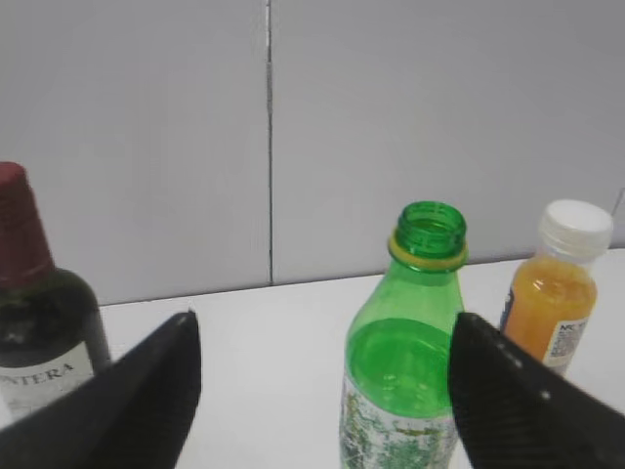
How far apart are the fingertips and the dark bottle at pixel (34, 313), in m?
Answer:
0.217 m
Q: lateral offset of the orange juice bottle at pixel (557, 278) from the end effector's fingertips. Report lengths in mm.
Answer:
159 mm to the right
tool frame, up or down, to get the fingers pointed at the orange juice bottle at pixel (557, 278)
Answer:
Down
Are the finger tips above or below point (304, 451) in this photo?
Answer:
Above
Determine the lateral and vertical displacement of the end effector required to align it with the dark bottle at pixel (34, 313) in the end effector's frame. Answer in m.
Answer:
0.158 m to the left; 0.069 m down
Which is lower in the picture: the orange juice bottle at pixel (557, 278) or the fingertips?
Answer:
The fingertips
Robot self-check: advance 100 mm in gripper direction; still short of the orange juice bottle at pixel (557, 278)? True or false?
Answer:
True
